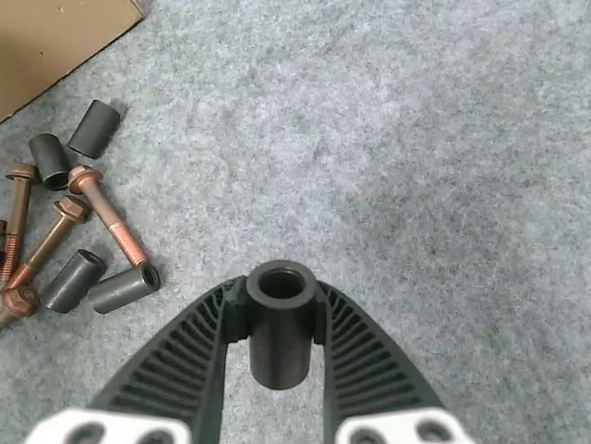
**What's the camera's distance to the sleeve at pixel (280, 338)?
[A] 252 millimetres
[B] 119 millimetres
[C] 534 millimetres
[D] 1132 millimetres**
[B]

**How far into the scene is point (394, 45), counting from the camera?
[A] 243 millimetres
[B] 349 millimetres
[C] 721 millimetres
[D] 502 millimetres**
[A]

**Who is nearer to the camera, point (447, 121) or point (40, 214)?
[A] point (40, 214)
[B] point (447, 121)**
[B]

**checking depth order, point (358, 369) or point (46, 242) nearer the camera?
[A] point (358, 369)
[B] point (46, 242)**
[A]

